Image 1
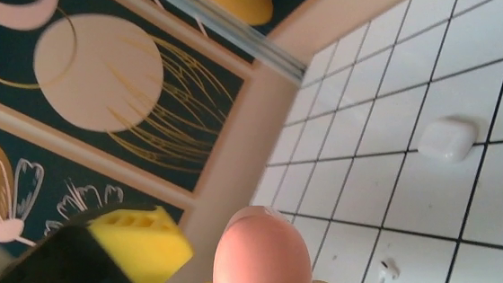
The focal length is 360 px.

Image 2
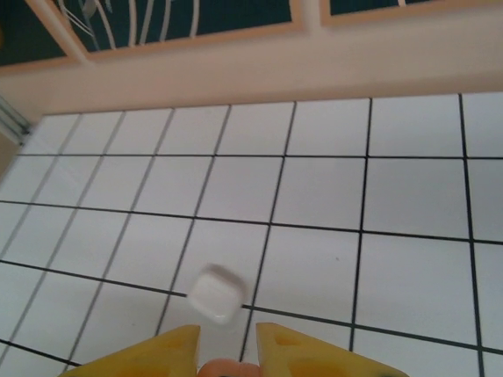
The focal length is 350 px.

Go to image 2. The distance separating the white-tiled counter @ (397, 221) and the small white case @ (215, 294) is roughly 20.7 cm.
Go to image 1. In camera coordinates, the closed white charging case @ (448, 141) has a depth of 36.2 cm.
